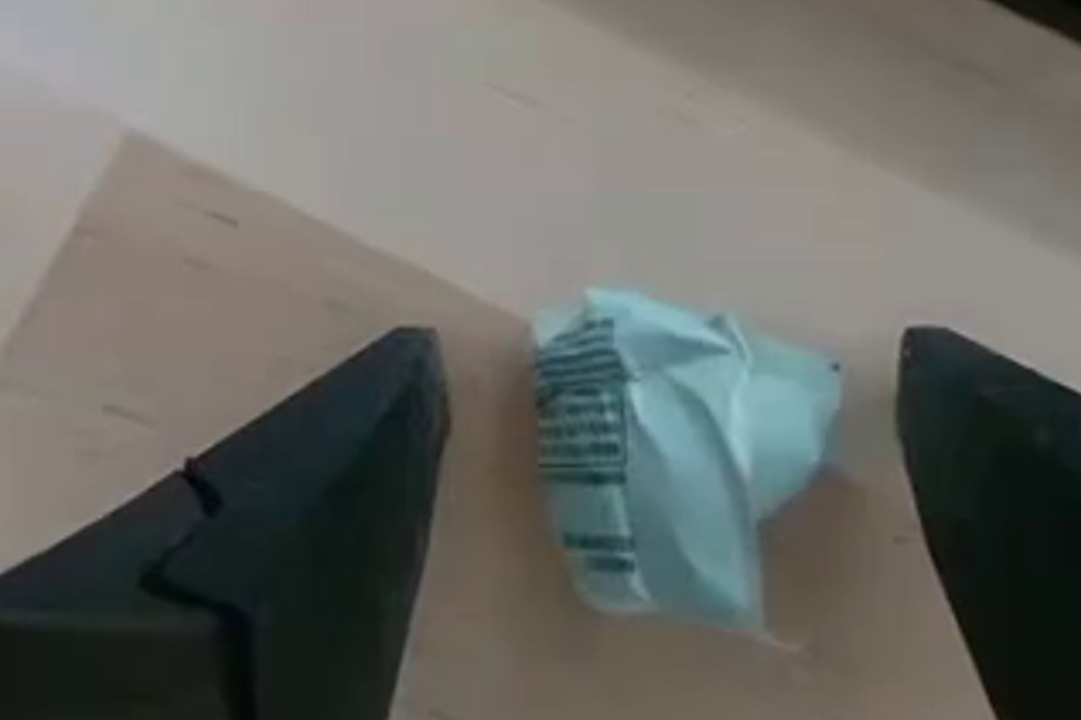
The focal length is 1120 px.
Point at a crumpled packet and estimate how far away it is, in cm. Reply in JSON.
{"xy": [676, 469], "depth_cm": 8.1}
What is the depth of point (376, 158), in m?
0.10
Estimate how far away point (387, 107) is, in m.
0.10
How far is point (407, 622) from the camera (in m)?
0.09
